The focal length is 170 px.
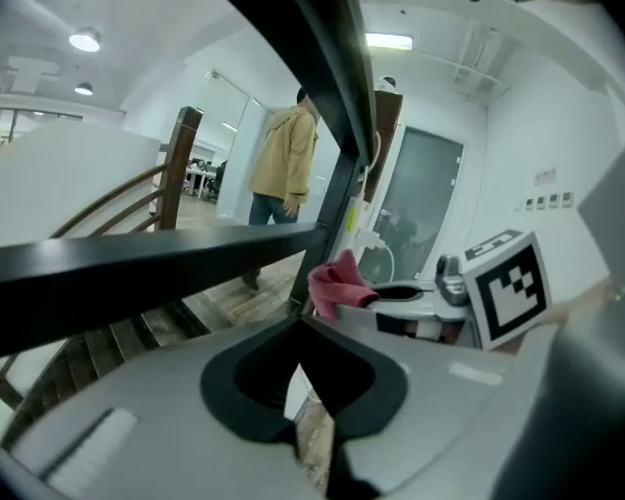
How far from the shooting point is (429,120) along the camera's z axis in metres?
1.567

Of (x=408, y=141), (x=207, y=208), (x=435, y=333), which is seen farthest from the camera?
(x=207, y=208)

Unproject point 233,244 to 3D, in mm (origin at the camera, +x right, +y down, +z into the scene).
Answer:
(-51, -3, 102)

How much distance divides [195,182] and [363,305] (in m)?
4.981

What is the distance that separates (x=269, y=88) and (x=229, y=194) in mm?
1980

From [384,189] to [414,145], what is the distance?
69.8cm

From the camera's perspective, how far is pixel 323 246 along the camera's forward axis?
0.304m

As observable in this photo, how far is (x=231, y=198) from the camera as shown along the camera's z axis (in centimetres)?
262.1

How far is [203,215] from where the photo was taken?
2388 mm

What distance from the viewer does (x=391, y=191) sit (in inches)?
76.83

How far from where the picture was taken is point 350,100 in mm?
135

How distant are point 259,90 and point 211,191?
261.4cm

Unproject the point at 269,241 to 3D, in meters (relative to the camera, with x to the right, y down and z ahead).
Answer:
(-0.036, -0.007, 0.136)

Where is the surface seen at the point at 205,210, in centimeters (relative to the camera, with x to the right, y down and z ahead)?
(-195.1, -70.2, 268.9)

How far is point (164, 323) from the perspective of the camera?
0.743 meters

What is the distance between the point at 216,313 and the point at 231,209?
233.1 centimetres

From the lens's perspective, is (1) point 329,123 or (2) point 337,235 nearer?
(1) point 329,123

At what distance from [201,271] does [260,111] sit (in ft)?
10.869

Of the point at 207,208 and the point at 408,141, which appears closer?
the point at 408,141

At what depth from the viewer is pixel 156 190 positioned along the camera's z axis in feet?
2.841

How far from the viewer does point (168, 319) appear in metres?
0.784

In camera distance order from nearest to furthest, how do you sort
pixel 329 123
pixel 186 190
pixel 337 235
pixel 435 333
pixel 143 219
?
1. pixel 435 333
2. pixel 329 123
3. pixel 337 235
4. pixel 143 219
5. pixel 186 190

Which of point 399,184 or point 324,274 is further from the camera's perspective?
point 399,184
